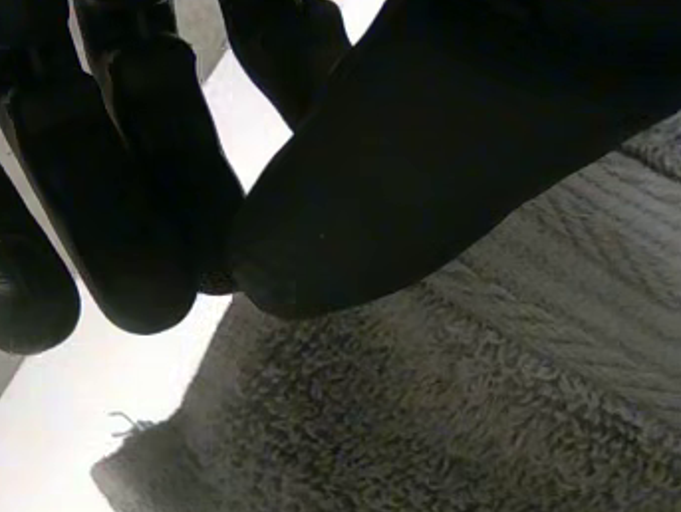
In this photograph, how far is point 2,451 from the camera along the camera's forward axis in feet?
1.518

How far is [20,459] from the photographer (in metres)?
0.439

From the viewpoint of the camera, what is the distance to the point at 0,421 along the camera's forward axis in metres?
0.494

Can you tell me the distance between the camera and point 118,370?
41.8 centimetres

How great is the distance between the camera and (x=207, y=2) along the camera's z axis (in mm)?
629

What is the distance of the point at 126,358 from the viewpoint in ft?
1.379

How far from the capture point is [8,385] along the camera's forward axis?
52.3 centimetres
